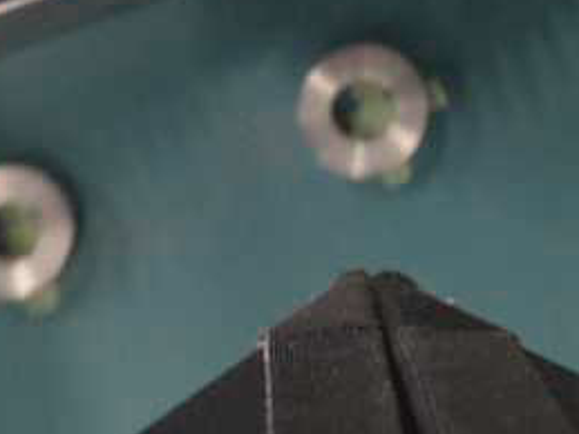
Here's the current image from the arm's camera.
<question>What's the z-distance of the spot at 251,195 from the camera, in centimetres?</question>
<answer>27.2 centimetres.</answer>
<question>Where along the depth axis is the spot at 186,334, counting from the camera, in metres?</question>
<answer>0.271 metres.</answer>
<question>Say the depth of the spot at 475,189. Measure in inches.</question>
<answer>10.5 inches.</answer>
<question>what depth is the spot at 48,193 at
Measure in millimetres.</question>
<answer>273 millimetres.</answer>
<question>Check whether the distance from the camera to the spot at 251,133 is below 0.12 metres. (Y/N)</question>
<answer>N.</answer>
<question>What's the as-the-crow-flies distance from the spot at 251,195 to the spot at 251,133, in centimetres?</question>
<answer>1.2 centimetres.</answer>
